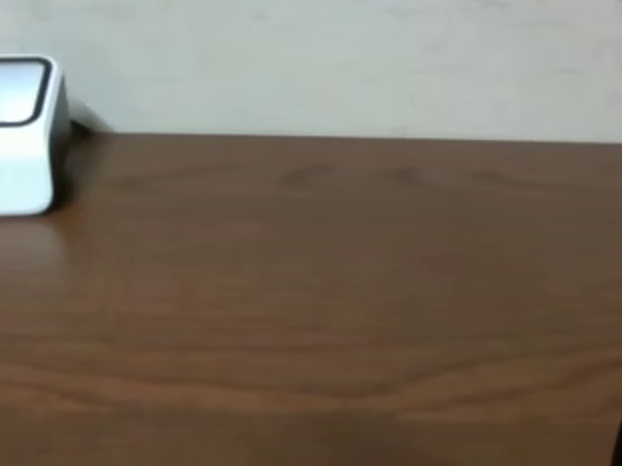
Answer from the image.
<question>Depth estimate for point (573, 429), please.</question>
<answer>About 32.1 centimeters.</answer>
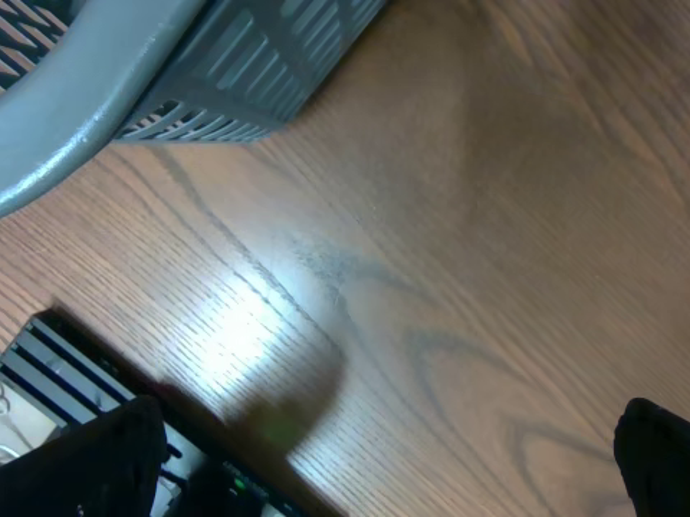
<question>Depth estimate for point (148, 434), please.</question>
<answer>About 9.5 centimeters.</answer>
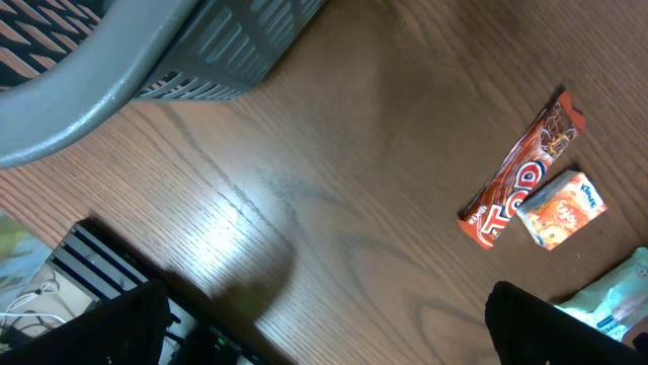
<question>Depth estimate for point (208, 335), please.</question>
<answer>About 35.7 centimeters.</answer>
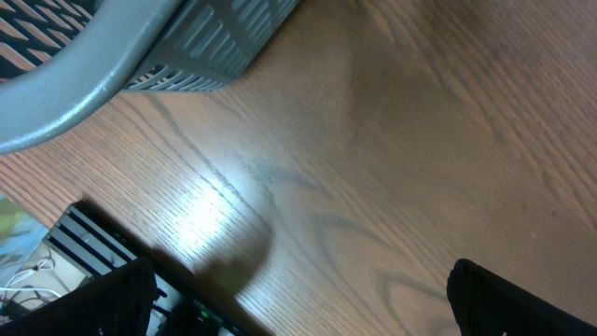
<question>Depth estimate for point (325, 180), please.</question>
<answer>About 37.3 centimeters.</answer>
